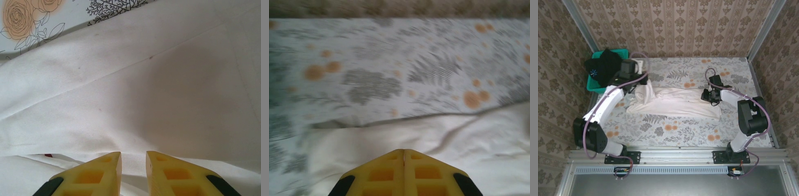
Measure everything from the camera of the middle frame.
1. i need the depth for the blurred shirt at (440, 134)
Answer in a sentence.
The z-distance from the camera to the blurred shirt at (440, 134) is 33.8 cm.
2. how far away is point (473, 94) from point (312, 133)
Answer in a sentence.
The segment joining point (312, 133) and point (473, 94) has a length of 36.7 cm.
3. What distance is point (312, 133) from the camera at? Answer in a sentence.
The depth of point (312, 133) is 28.8 cm.
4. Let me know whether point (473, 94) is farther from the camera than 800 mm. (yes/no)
No.
